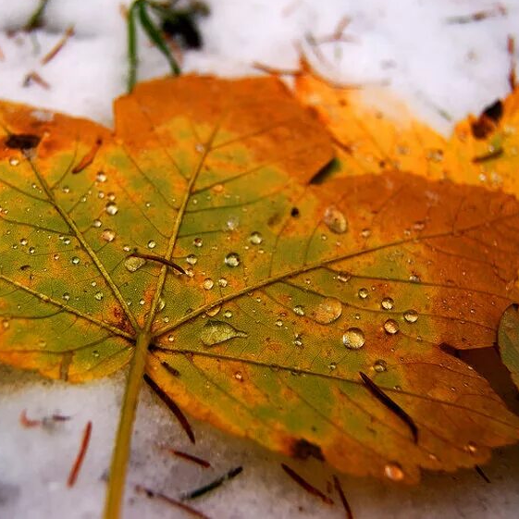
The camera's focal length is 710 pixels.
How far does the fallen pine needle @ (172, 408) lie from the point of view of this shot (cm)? ~13.7 centimeters
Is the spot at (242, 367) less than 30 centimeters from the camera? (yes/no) Yes
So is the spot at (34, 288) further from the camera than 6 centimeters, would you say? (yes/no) Yes
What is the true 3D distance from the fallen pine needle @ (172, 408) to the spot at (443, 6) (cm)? ~16.2 centimeters
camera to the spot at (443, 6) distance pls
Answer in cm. ~22.6 centimeters
